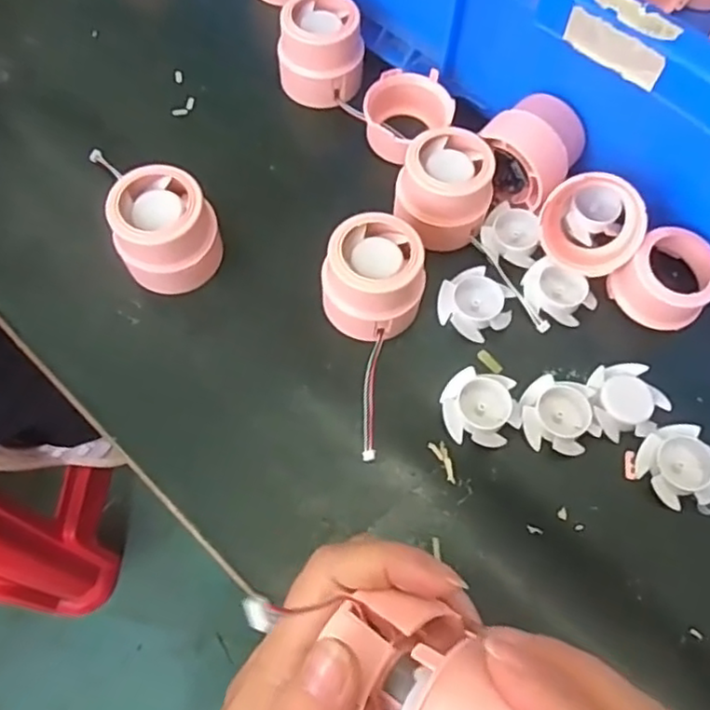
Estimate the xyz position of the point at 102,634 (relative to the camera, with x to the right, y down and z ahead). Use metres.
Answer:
(-0.387, 0.426, 0.996)

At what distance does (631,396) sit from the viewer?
0.336 metres

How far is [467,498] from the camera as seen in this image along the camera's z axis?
1.054 feet

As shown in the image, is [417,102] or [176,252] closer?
[176,252]

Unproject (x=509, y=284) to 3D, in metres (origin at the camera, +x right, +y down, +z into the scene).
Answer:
(0.086, -0.039, 0.362)

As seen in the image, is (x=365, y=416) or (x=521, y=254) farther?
(x=521, y=254)

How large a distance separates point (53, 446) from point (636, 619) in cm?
72.6

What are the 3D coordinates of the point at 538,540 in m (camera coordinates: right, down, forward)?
(0.088, 0.090, 0.315)

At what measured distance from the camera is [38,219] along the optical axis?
38.2 cm

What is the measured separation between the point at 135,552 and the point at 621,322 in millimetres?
881

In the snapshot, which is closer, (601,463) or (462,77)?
(601,463)

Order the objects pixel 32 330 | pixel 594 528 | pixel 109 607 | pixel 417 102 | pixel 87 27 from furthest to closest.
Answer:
1. pixel 109 607
2. pixel 87 27
3. pixel 417 102
4. pixel 32 330
5. pixel 594 528

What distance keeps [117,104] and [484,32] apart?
235mm

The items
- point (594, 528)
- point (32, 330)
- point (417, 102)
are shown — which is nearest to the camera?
point (594, 528)

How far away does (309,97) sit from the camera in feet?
1.370

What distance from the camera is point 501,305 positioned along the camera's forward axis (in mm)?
360

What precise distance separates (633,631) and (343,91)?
1.138 ft

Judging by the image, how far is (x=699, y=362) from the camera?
359mm

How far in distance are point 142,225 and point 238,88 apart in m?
0.152

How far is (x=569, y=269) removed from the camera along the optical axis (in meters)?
0.365

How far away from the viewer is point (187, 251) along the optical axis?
1.123ft

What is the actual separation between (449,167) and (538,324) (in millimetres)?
100

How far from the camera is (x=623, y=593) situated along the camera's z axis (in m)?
0.307
